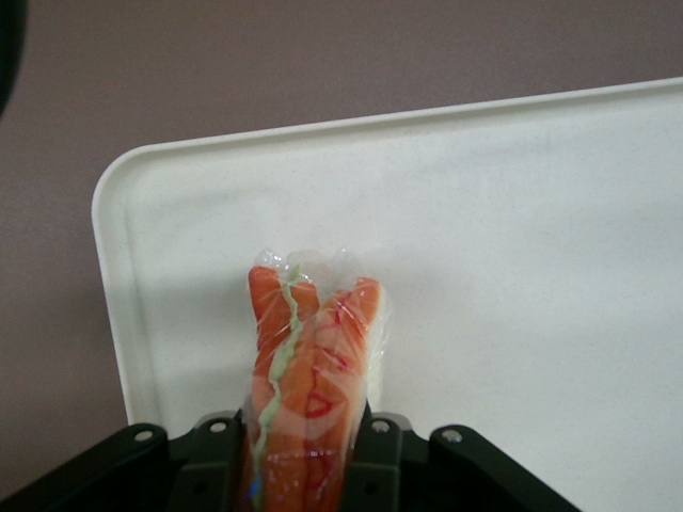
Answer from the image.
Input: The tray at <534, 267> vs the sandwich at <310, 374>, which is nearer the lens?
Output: the sandwich
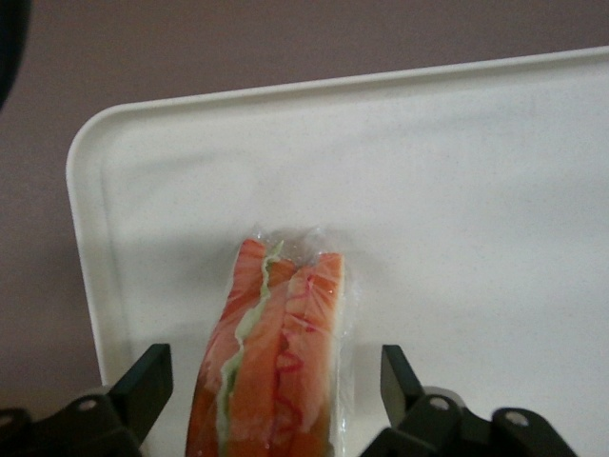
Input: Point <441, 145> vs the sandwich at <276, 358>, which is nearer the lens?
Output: the sandwich at <276, 358>
